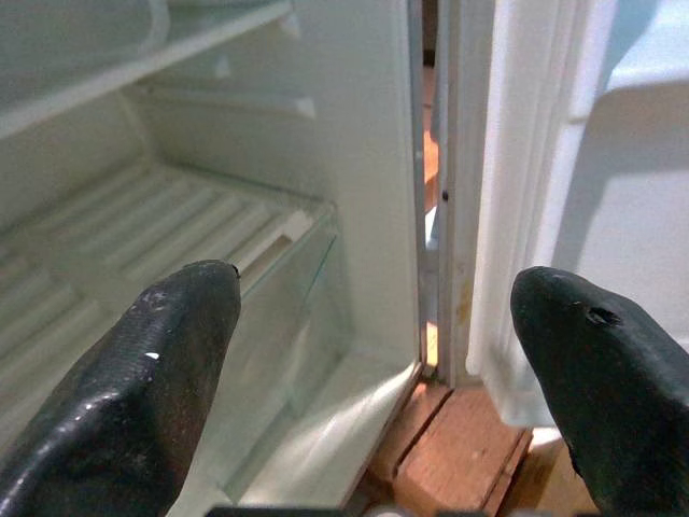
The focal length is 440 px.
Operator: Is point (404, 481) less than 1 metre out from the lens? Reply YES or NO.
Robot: YES.
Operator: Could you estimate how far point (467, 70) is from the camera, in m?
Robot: Approx. 0.285 metres.
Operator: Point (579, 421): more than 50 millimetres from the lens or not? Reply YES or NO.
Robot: YES.
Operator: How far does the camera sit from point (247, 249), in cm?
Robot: Approx. 36.3 centimetres.
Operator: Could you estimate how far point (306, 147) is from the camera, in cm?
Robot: Approx. 39.8 centimetres.
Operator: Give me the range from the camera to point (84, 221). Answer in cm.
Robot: Approx. 41.6 centimetres.
